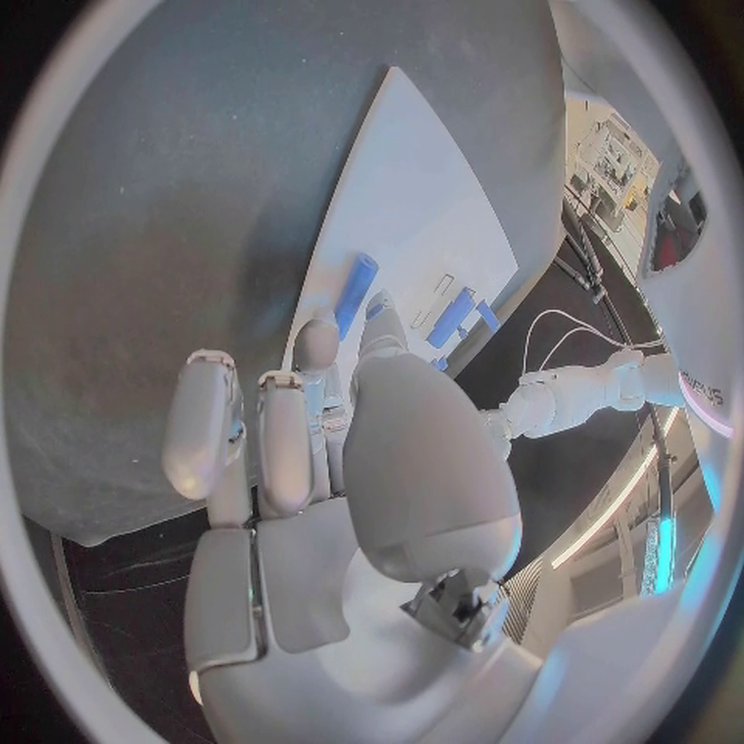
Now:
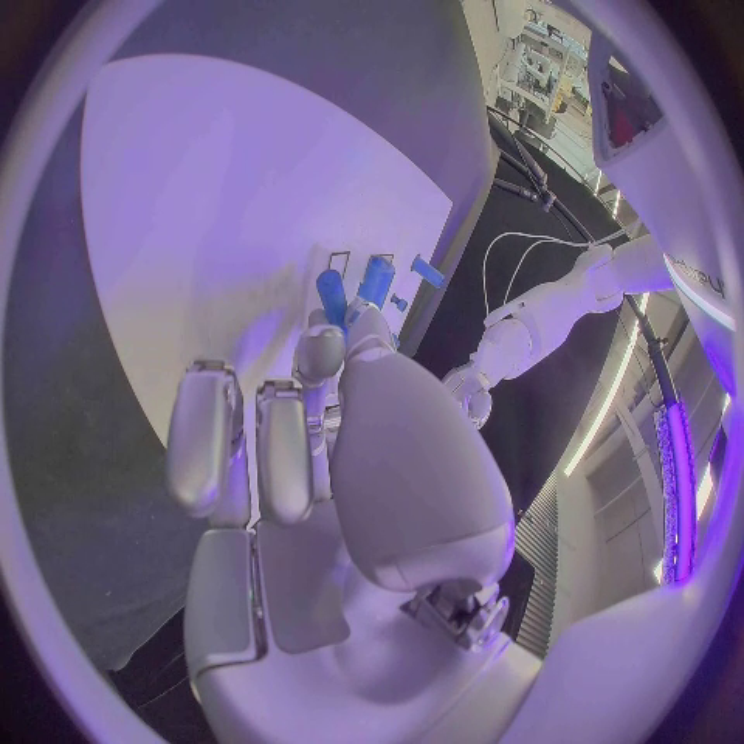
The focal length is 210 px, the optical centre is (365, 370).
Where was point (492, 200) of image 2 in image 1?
[548, 275]
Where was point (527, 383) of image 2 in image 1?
[540, 457]
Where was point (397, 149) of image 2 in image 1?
[498, 216]
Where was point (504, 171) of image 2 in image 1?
[565, 252]
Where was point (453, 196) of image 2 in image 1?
[520, 261]
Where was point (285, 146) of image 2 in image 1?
[451, 191]
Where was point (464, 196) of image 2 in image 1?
[528, 263]
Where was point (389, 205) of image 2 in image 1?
[481, 253]
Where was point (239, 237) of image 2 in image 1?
[410, 230]
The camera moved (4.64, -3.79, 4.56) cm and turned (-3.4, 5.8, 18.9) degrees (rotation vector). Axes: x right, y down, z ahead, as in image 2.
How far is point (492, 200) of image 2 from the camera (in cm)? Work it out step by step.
In image 1: (548, 275)
Lens distortion: too large to triangulate
Depth ≈ 53.2 cm
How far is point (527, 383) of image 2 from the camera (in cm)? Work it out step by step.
In image 1: (540, 457)
Lens distortion: too large to triangulate
Depth ≈ 82.2 cm
